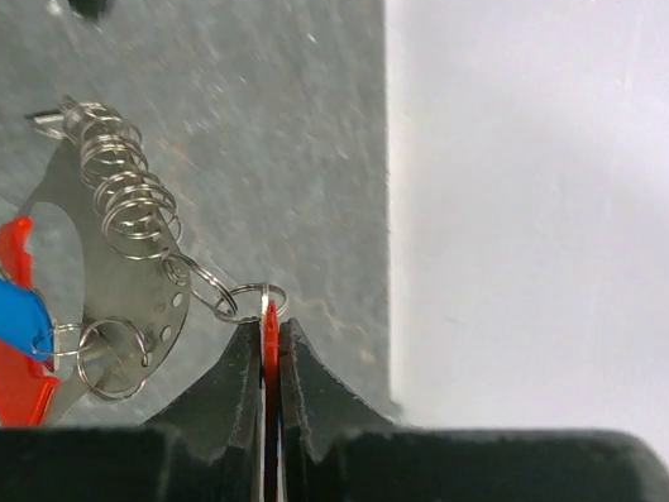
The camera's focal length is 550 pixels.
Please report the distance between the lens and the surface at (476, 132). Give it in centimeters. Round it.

61 cm.

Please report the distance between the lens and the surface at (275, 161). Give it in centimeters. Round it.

51 cm.

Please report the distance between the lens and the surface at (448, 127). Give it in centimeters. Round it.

63 cm.

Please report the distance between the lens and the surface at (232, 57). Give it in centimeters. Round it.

44 cm.

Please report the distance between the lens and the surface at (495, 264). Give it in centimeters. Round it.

66 cm.

